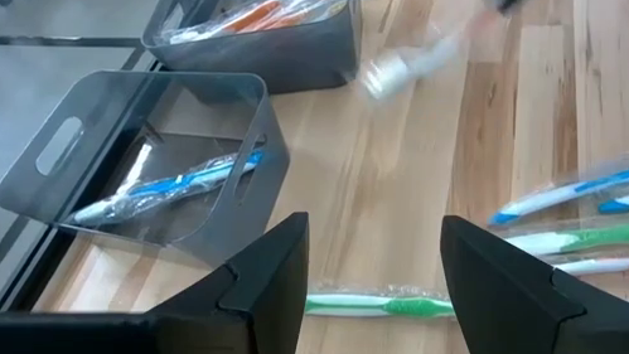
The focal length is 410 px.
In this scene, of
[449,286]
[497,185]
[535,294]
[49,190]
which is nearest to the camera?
[535,294]

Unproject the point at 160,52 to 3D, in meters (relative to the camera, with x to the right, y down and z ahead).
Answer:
(-0.140, -0.115, 0.380)

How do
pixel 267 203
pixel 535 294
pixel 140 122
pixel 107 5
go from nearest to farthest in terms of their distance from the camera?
pixel 535 294
pixel 267 203
pixel 140 122
pixel 107 5

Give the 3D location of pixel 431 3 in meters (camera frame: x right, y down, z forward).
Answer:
(0.124, -0.184, 0.420)

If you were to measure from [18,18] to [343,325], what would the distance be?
3.394 meters

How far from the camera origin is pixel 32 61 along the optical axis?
2414 mm

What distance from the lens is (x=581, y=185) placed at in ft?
0.884

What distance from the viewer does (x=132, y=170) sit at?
40.6 centimetres

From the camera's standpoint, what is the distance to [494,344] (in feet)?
0.252

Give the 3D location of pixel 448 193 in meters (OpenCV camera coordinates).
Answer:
(0.101, 0.012, 0.302)

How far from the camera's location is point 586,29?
13.62 inches

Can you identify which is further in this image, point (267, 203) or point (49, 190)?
point (49, 190)

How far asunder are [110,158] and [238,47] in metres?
0.168

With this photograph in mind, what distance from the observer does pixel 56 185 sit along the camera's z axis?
364mm

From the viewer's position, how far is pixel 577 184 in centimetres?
27.2

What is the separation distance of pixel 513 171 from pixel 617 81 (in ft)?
0.397

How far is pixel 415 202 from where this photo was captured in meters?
0.306

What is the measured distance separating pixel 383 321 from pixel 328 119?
18.6cm

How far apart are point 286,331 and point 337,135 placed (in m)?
0.286

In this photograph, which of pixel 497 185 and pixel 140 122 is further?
pixel 140 122

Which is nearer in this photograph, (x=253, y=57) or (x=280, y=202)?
(x=280, y=202)

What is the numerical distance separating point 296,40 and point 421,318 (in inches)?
9.50

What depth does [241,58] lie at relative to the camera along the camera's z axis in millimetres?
373
